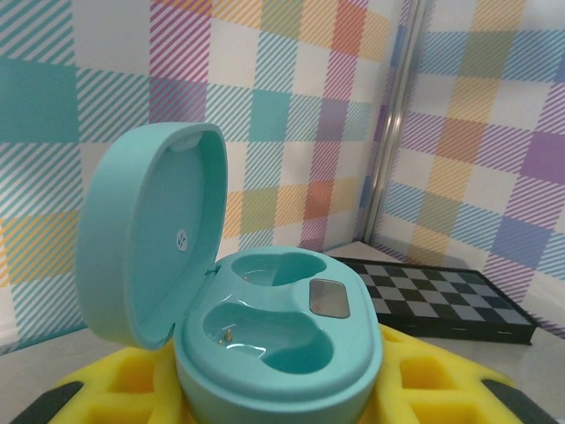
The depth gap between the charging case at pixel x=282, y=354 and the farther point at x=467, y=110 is 0.681m.
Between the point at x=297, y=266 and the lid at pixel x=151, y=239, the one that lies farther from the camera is the point at x=297, y=266.
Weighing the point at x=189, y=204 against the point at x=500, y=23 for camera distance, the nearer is the point at x=189, y=204.
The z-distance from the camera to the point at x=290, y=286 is 0.077m.
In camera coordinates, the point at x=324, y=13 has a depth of 0.618m.
